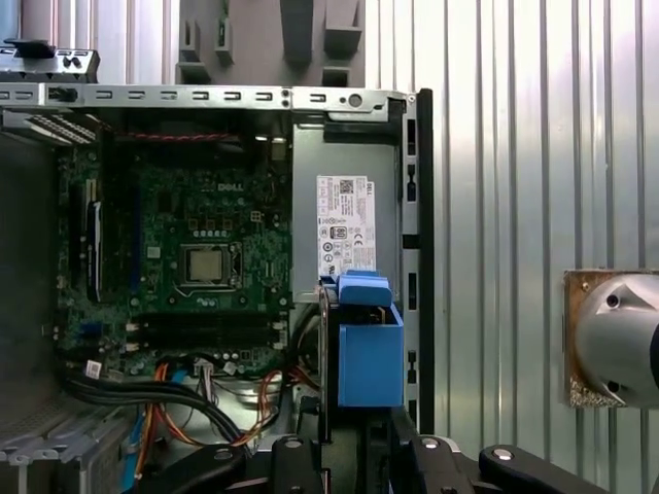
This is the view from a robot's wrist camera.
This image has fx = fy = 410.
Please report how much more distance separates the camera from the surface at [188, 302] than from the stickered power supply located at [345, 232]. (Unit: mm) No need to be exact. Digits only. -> 129
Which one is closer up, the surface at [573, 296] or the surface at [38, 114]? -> surface at [38, 114]
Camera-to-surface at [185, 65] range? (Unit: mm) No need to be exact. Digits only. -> 407
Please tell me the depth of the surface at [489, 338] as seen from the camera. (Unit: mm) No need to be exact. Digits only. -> 468
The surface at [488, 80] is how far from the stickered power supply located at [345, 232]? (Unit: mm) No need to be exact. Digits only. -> 307
